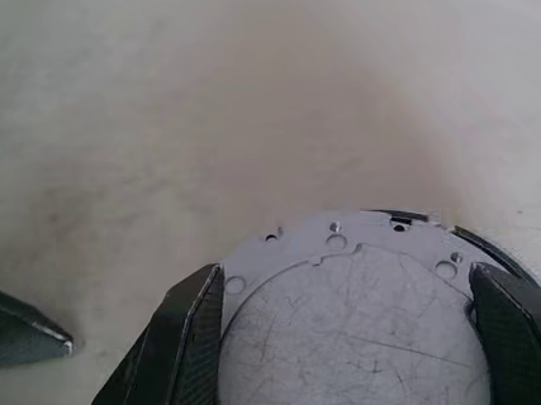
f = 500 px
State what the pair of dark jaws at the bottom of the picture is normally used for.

They are normally used for gripping and holding objects.

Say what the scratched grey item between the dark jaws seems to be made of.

It seems to be made of metal.

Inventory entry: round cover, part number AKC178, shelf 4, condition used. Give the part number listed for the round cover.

AKC178

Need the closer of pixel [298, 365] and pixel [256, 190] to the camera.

Should be pixel [298, 365].

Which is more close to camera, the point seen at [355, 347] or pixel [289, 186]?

The point seen at [355, 347] is nearer.

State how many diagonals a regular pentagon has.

Five diagonals

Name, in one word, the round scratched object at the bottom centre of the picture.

Disc

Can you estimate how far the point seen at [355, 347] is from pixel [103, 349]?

About 7.9 centimetres, straight-line.

